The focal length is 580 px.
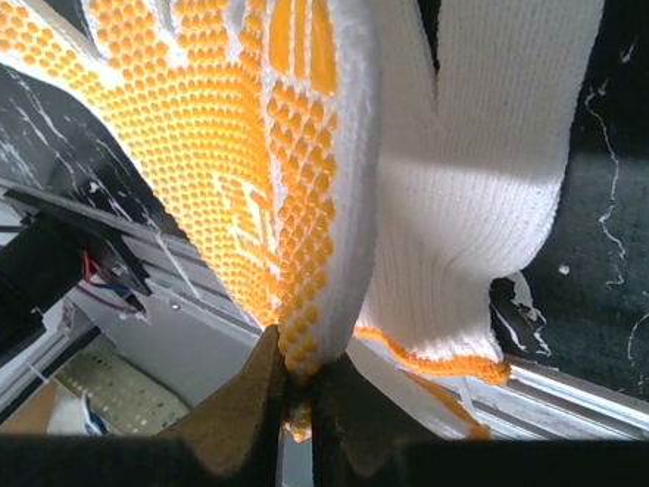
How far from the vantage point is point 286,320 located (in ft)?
0.357

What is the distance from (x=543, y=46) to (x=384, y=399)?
0.261ft

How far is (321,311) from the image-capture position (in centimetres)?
10.0

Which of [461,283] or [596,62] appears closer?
[596,62]

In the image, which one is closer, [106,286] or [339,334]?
[339,334]

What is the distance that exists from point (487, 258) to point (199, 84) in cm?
9.6

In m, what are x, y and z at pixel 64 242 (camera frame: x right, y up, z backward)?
(-0.213, 0.001, -0.465)

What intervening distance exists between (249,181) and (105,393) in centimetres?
76.3

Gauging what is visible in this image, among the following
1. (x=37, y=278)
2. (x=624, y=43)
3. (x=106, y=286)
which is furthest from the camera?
(x=106, y=286)

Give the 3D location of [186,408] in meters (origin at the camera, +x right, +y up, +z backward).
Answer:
(-0.189, -0.226, -0.778)

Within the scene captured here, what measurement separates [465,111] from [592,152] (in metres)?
0.031

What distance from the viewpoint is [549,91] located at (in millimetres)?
127

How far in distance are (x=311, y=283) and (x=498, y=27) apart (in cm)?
7.0

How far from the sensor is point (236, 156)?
14.1cm

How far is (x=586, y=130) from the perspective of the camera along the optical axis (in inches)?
5.04

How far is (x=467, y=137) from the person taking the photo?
151 mm

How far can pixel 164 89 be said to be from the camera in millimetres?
148

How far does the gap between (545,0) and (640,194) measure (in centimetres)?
5.0

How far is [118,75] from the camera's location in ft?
0.498

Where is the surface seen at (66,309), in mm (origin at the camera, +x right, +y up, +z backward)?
(-358, -92, -789)

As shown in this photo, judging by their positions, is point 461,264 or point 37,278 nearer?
point 461,264

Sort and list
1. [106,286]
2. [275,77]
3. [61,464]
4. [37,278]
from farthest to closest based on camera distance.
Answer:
[106,286]
[37,278]
[275,77]
[61,464]

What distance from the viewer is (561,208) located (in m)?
0.148
